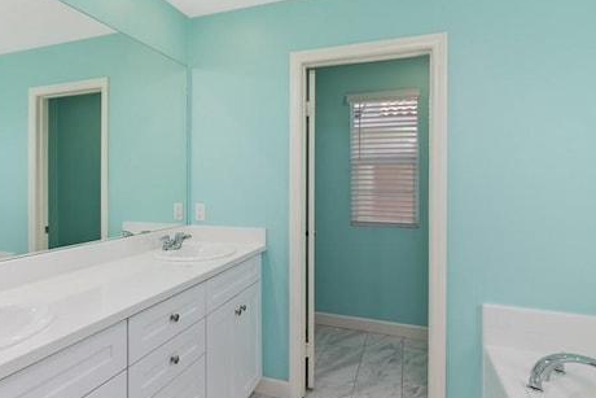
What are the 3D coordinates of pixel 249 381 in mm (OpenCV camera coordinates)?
(-288, 1038, 2139)

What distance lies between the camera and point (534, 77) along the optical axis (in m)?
1.88

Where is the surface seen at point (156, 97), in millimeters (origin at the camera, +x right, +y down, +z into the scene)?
(-864, -614, 2146)

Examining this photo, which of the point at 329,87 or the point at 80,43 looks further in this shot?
the point at 329,87

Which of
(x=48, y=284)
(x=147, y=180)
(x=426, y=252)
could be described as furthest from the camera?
(x=426, y=252)

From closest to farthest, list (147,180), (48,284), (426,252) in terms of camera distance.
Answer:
(48,284) < (147,180) < (426,252)

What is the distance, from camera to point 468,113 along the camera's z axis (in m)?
1.96

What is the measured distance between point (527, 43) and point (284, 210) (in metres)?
1.47

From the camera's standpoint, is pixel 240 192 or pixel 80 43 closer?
pixel 80 43

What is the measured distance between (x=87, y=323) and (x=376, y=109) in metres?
2.78

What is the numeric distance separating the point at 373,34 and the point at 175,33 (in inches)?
47.4

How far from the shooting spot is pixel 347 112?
10.8 feet

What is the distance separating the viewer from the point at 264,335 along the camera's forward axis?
2.32m

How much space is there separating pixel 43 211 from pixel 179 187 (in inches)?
36.2

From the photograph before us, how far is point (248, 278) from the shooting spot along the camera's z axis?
82.6 inches

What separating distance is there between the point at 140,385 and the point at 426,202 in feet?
8.40

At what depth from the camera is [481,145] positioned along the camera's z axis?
6.42 feet

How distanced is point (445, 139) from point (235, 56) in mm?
1322

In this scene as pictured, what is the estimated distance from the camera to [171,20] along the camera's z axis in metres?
2.20

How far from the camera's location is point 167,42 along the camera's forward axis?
2171 millimetres

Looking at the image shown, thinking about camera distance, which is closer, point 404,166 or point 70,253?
point 70,253

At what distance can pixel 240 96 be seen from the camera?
2294mm

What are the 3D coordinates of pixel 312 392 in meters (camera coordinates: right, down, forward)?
(0.08, 1.19, 2.38)
